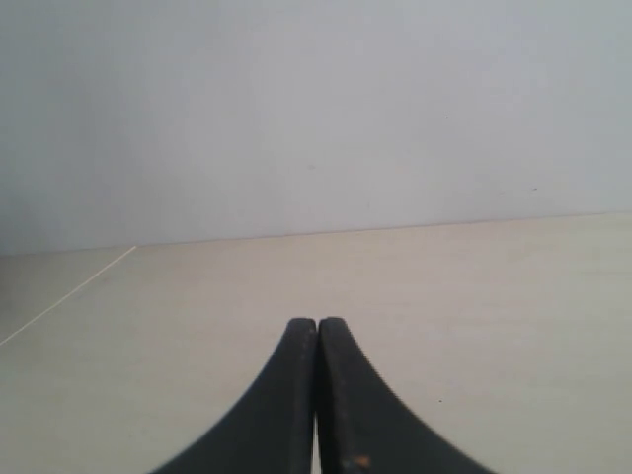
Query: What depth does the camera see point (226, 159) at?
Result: 85.5 cm.
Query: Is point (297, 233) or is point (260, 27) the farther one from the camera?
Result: Point (297, 233).
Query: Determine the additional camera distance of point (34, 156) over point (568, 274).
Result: 46.8 cm.
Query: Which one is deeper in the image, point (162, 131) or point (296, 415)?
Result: Point (162, 131).
